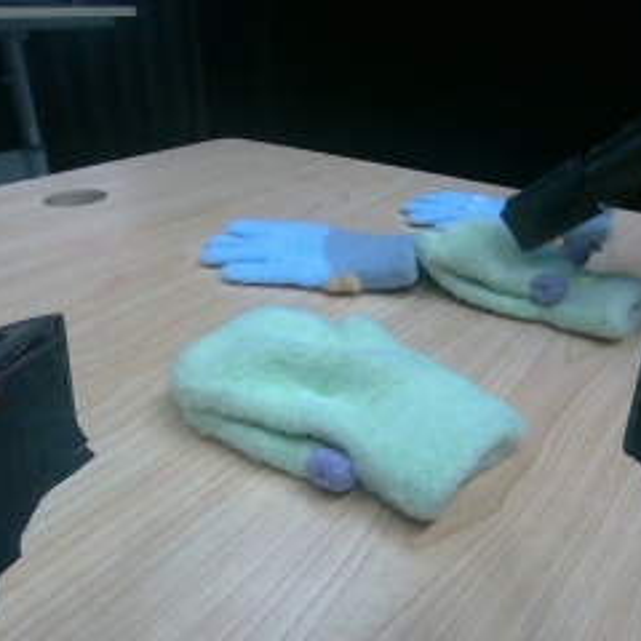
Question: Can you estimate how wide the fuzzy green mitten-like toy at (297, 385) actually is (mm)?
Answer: 103

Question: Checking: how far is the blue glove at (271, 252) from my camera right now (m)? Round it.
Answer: 0.33

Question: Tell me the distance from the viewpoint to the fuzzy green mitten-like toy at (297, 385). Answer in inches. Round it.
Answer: 8

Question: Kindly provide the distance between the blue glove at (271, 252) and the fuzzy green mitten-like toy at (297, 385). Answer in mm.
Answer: 147

